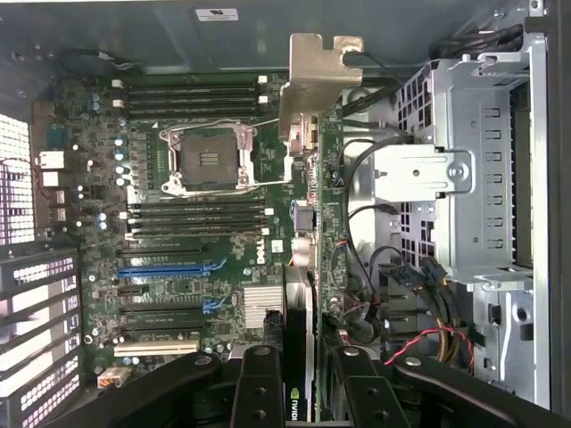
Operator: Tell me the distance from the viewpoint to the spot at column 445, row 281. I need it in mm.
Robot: It's roughly 294 mm from the lens.
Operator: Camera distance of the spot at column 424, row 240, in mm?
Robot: It's roughly 330 mm from the lens.
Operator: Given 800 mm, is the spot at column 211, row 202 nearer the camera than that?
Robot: yes
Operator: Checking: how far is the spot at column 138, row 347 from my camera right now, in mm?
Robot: 363 mm from the camera.
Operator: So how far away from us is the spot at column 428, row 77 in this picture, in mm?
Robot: Roughly 307 mm from the viewpoint.
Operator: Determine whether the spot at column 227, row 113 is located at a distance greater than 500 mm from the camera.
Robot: no
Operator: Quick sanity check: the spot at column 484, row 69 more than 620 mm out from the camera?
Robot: no
